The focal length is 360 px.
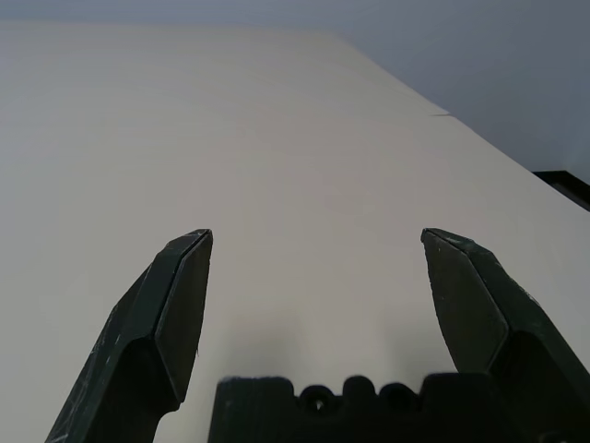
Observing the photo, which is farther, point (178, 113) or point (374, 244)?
point (178, 113)

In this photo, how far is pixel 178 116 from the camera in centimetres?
36.7

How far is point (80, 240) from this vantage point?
0.694ft

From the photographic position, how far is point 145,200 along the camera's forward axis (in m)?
0.246

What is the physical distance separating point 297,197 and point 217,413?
201mm

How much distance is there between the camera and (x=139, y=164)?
0.938 ft

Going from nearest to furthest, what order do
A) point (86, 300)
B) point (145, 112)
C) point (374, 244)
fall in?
point (86, 300), point (374, 244), point (145, 112)

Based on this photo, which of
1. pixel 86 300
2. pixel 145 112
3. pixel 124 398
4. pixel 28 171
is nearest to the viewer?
pixel 124 398

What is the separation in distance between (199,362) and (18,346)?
80 mm

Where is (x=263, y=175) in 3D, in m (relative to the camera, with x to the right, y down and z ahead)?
(-0.020, -0.034, 0.276)

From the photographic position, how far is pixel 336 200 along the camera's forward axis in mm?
251

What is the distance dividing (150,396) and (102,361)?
0.054 ft

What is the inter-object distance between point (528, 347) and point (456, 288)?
0.026 meters

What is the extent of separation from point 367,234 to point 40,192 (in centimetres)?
22.5

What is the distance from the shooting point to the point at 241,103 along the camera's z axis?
0.402 metres

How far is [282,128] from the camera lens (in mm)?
349

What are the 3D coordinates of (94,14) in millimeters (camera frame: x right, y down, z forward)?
(-379, -401, 697)

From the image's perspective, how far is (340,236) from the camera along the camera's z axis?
0.721ft

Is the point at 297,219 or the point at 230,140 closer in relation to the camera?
the point at 297,219

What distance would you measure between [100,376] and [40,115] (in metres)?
0.389

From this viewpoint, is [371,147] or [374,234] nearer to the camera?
[374,234]

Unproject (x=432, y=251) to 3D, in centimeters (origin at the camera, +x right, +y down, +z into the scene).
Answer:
(4.5, 1.0, 11.5)

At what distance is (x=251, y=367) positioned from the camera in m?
0.152
